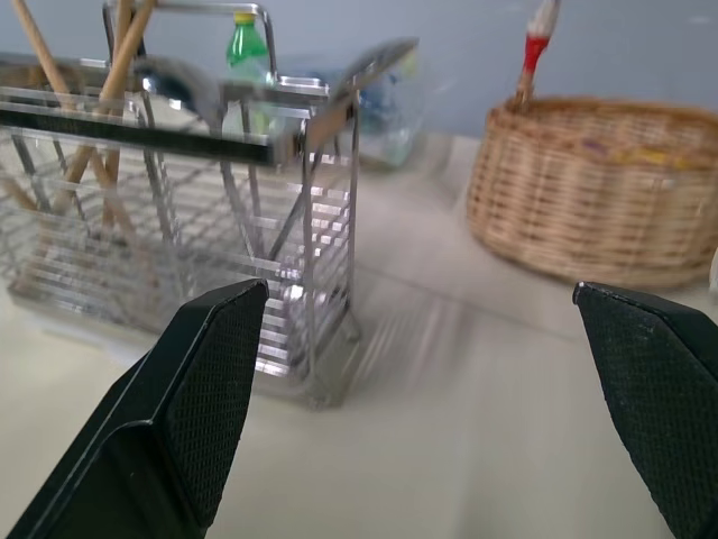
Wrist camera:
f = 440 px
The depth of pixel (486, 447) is 21.2 cm.
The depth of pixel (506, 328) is 29.3 cm.
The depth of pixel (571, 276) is 31.7 cm.
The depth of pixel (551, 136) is 30.1 cm.
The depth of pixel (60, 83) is 22.7 cm.
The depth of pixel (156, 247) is 20.1 cm.
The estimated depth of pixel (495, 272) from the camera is 35.2 cm.
